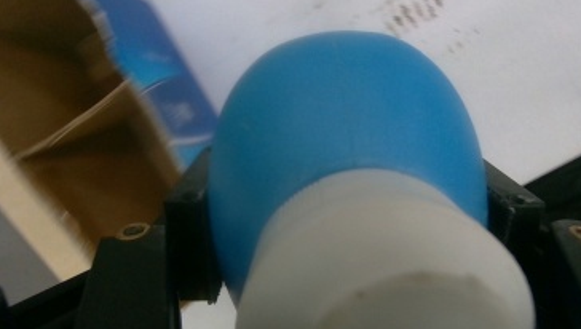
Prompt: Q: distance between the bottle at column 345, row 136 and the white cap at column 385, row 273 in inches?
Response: Around 1.4 inches, point to point.

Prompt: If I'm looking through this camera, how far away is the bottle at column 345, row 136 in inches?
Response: 3.1 inches from the camera.

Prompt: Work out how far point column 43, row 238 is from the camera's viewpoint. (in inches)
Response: Looks like 17.8 inches.

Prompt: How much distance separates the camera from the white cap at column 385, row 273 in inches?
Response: 2.1 inches or so.

